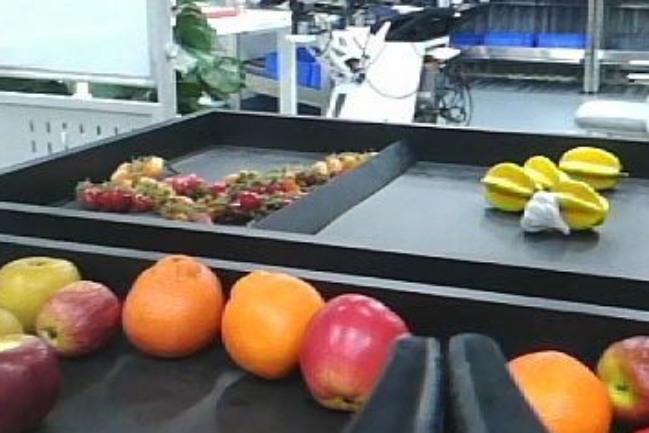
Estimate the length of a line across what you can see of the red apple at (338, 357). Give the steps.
Physical size ≈ 9.3 cm
Endpoints: (314, 396), (377, 299)
Size in pixels = √((377 − 314)² + (396 − 299)²) = 116 px
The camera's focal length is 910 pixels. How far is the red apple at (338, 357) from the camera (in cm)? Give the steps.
Distance = focal length × physical size ÷ size in pixels = 910 × 9.3 ÷ 116 = 73.0 cm
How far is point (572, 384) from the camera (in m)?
0.648
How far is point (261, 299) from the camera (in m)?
0.802
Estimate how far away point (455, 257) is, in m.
0.949
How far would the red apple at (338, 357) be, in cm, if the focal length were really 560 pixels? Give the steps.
Distance = focal length × physical size ÷ size in pixels = 560 × 9.3 ÷ 116 = 44.9 cm
